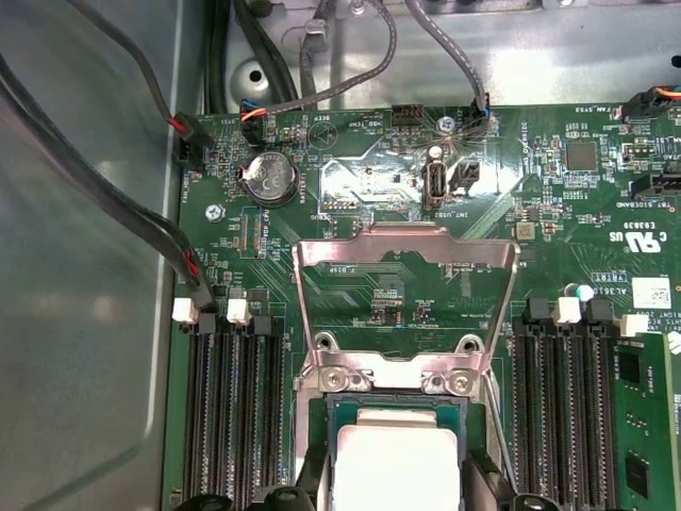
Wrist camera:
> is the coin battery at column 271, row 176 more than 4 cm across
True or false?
False.
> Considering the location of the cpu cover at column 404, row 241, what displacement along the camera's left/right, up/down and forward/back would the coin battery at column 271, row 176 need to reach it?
4.4 cm to the right; 2.8 cm down; 5.9 cm back.
